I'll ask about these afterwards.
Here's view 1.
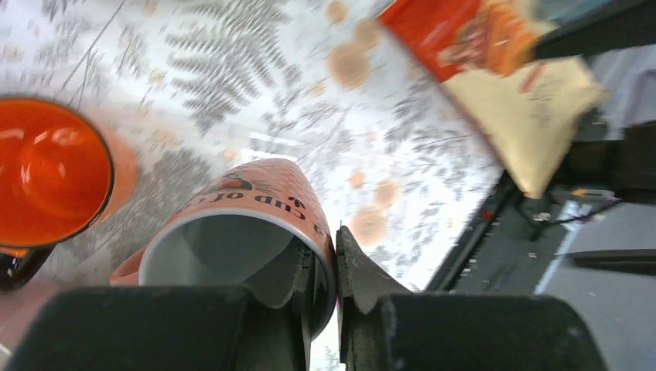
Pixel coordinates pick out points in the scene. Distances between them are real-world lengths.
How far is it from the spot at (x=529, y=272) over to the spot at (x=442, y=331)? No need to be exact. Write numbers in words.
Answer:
Fifty centimetres
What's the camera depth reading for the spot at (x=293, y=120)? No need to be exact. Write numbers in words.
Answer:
Thirty-three centimetres
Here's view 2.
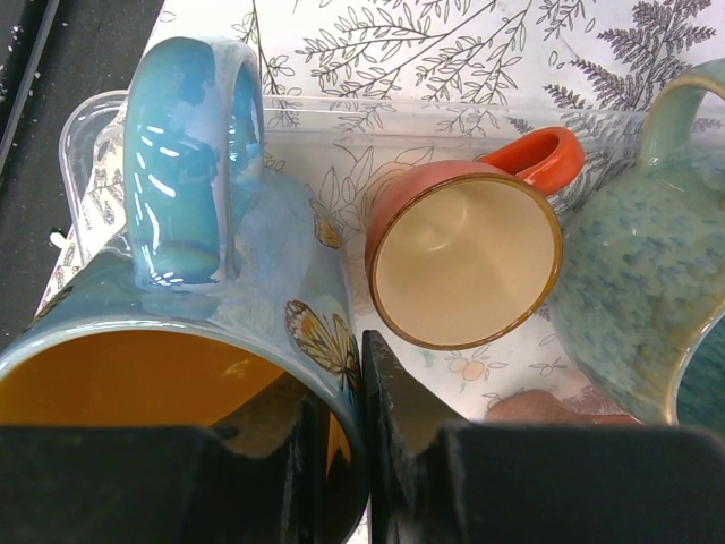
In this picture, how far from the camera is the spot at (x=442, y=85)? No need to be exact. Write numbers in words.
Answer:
Nineteen centimetres
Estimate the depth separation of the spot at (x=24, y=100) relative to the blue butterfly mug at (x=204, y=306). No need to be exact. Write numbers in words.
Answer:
Eight centimetres
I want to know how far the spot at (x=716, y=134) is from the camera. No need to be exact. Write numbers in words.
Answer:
Twenty-one centimetres
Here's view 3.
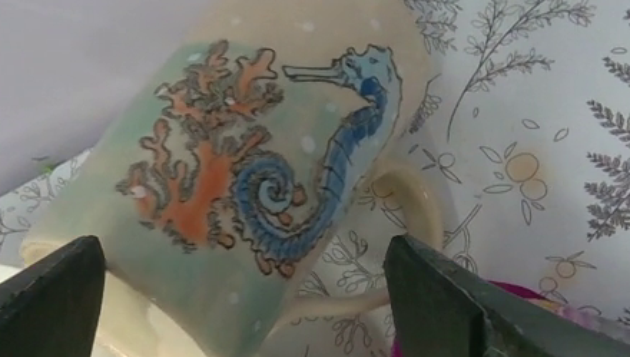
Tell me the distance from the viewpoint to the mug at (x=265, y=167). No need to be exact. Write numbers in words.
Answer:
Eighteen centimetres
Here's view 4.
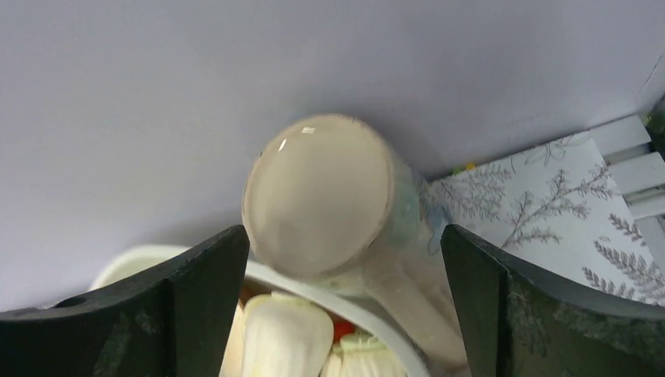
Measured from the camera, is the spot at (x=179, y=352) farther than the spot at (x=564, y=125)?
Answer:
No
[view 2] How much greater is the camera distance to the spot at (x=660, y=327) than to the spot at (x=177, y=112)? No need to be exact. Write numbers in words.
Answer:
Seven centimetres
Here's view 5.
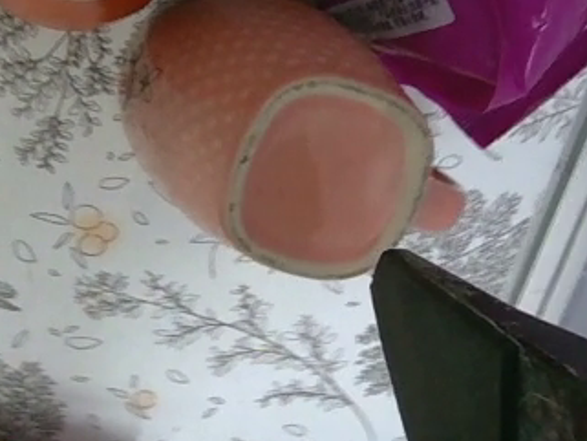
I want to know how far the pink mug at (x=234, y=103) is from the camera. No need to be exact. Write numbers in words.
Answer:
Sixteen centimetres
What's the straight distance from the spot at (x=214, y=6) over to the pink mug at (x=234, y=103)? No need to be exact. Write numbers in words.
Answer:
Four centimetres
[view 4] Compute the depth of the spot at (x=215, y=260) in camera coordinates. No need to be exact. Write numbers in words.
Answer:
Twelve centimetres
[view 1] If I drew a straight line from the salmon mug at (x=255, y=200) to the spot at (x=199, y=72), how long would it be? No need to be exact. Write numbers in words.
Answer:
Twenty-four centimetres
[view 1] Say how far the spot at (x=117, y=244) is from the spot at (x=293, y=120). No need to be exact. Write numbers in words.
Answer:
Nineteen centimetres
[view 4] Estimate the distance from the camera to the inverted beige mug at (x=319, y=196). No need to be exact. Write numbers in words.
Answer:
Sixteen centimetres
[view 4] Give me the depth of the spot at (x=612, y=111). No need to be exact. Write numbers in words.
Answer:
Twenty-four centimetres
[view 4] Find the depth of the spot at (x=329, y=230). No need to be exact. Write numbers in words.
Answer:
Fifteen centimetres
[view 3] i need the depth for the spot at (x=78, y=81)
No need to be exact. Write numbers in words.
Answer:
Twenty-eight centimetres
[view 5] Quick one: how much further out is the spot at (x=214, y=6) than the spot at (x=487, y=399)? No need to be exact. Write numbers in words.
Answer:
Nine centimetres
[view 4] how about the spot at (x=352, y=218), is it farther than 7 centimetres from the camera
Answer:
Yes
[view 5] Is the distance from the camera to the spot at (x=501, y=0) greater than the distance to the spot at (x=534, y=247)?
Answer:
No
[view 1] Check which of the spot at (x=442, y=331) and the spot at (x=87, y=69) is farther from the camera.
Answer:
The spot at (x=87, y=69)
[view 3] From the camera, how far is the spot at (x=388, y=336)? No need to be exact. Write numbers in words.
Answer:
Twenty-eight centimetres
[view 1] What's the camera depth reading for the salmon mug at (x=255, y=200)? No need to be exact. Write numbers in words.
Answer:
Eleven centimetres
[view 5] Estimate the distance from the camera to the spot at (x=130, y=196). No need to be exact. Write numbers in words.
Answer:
Twenty-five centimetres
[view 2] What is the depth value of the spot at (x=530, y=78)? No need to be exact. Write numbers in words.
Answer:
Nineteen centimetres
